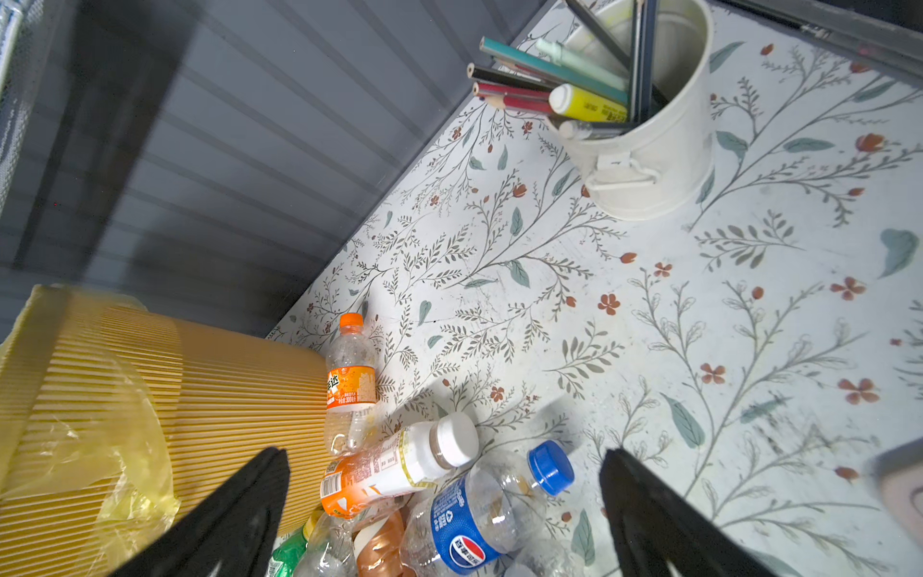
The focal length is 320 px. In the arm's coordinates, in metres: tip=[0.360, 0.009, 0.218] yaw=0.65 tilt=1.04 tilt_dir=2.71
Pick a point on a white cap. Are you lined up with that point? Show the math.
White cap: at (456, 433)
Going straight down, the gripper lands at: (612, 440)
Error right in the picture ≈ -0.115 m
Error up in the picture ≈ 0.004 m
Picture right, in the arm's axes = (cos(yaw), sin(yaw)) = (cos(0.65), sin(0.65)) = (0.796, 0.605)
Picture up, in the arm's axes = (-sin(yaw), cos(yaw)) = (-0.605, 0.796)
Move = error right × picture right + error up × picture up = -0.115 × (0.796, 0.605) + 0.004 × (-0.605, 0.796) = (-0.094, -0.066) m
New position = tip + move = (0.360, 0.009) + (-0.094, -0.066) = (0.266, -0.057) m
Length of the move = √((-0.094)² + (-0.066)²) = 0.115 m
Lined up (within 0.02 m)? 0.115 ≥ 0.02, so no
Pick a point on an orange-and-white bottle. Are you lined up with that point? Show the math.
Orange-and-white bottle: at (351, 421)
Going straight down, the gripper lands at: (612, 440)
Error right in the picture ≈ -0.265 m
Error up in the picture ≈ 0.015 m
Picture right, in the arm's axes = (cos(yaw), sin(yaw)) = (cos(0.65), sin(0.65)) = (0.796, 0.605)
Picture up, in the arm's axes = (-sin(yaw), cos(yaw)) = (-0.605, 0.796)
Move = error right × picture right + error up × picture up = -0.265 × (0.796, 0.605) + 0.015 × (-0.605, 0.796) = (-0.220, -0.148) m
New position = tip + move = (0.360, 0.009) + (-0.220, -0.148) = (0.140, -0.139) m
Length of the move = √((-0.220)² + (-0.148)²) = 0.265 m
Lined up (within 0.02 m)? 0.265 ≥ 0.02, so no
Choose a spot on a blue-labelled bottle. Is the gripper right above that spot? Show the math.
Blue-labelled bottle: at (482, 518)
Going straight down, the gripper lands at: (612, 440)
Error right in the picture ≈ -0.086 m
Error up in the picture ≈ -0.048 m
Picture right, in the arm's axes = (cos(yaw), sin(yaw)) = (cos(0.65), sin(0.65)) = (0.796, 0.605)
Picture up, in the arm's axes = (-sin(yaw), cos(yaw)) = (-0.605, 0.796)
Move = error right × picture right + error up × picture up = -0.086 × (0.796, 0.605) + (-0.048) × (-0.605, 0.796) = (-0.039, -0.090) m
New position = tip + move = (0.360, 0.009) + (-0.039, -0.090) = (0.321, -0.081) m
Length of the move = √((-0.039)² + (-0.090)²) = 0.098 m
Lined up (within 0.02 m)? 0.098 ≥ 0.02, so no
